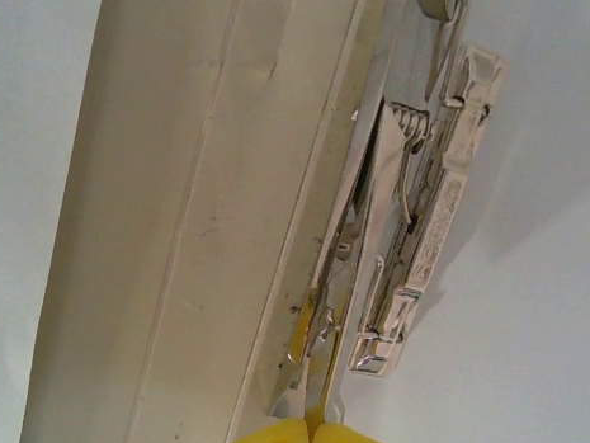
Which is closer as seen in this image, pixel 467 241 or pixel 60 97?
pixel 60 97

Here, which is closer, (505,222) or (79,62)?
(79,62)

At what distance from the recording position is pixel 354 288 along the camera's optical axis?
0.094 meters

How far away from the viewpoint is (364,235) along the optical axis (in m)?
0.091

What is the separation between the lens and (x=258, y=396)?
0.102 m

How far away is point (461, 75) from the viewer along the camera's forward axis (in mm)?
91

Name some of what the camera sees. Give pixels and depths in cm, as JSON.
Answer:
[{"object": "folder", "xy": [194, 201], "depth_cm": 9.1}, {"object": "metal clip", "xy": [415, 240], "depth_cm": 9.3}]

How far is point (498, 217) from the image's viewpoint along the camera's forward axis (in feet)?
0.346

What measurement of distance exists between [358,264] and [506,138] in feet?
0.134

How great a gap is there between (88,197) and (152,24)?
3.1 centimetres

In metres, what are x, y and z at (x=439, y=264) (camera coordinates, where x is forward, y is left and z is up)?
(0.105, -0.031, -0.009)

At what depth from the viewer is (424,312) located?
0.107 m

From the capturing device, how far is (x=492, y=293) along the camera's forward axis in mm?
110

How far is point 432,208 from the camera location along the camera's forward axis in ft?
0.302

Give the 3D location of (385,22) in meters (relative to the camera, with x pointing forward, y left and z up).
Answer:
(0.089, -0.016, 0.035)

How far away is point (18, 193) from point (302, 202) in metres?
0.049

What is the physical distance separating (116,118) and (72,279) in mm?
29
